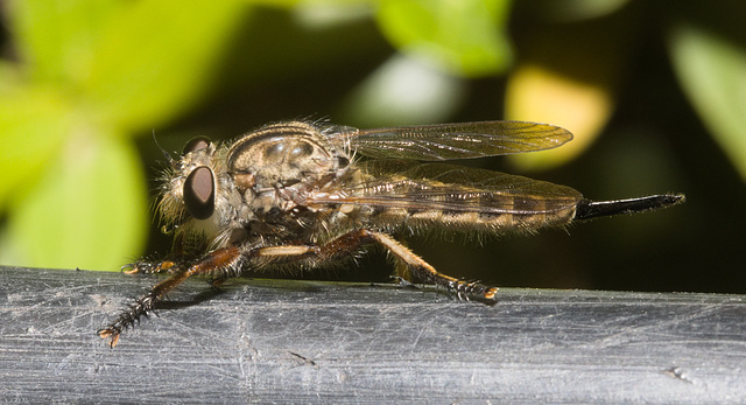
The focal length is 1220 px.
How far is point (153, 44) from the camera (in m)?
0.05
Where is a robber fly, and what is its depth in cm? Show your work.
Pixel: (350, 201)
Edges: (126, 266), (681, 196)
Size in the image = √((681 − 126)² + (266 − 196)²) = 559 px
Actual size ≈ 2.5 cm
Depth = focal length × actual size ÷ size in the image = 1220 × 2.5 ÷ 559 = 5.5 cm
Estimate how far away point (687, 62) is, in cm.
5.5
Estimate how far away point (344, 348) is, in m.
0.04
